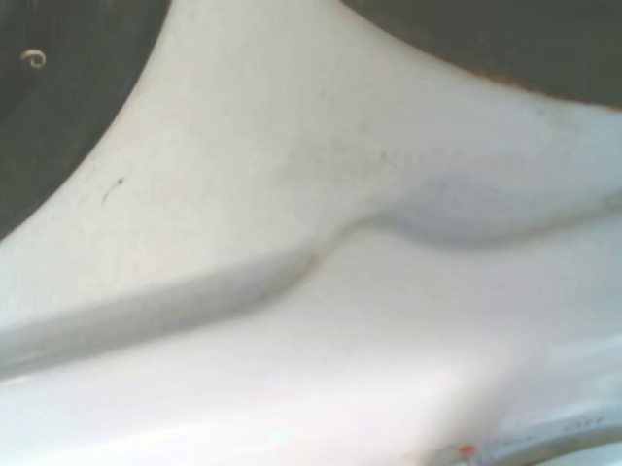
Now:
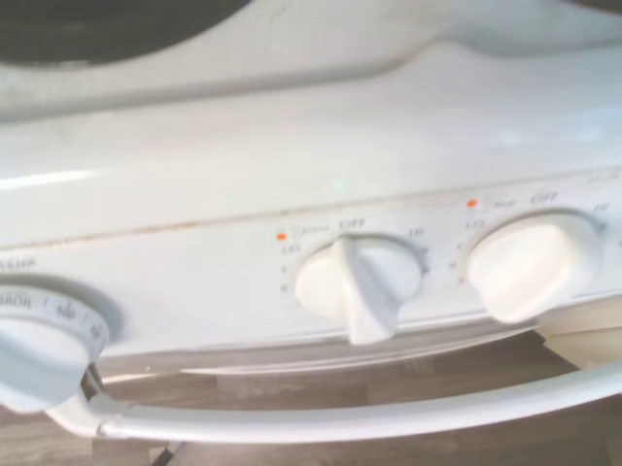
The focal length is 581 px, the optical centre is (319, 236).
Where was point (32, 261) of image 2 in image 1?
out of view
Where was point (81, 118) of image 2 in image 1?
out of view
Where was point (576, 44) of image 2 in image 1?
[609, 188]
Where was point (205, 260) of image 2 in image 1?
out of view
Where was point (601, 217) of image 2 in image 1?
out of view
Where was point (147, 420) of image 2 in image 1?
out of view
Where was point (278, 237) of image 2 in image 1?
out of view
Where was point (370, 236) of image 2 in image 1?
out of view
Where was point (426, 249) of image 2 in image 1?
out of view
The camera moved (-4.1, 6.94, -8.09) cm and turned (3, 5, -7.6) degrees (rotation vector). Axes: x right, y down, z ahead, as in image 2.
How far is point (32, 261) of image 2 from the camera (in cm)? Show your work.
Same point in image 1: out of view, so can't triangulate
Depth by eye ≈ 20.9 cm
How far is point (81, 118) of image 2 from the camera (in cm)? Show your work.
Same point in image 1: out of view, so can't triangulate
Depth by eye ≈ 18.7 cm
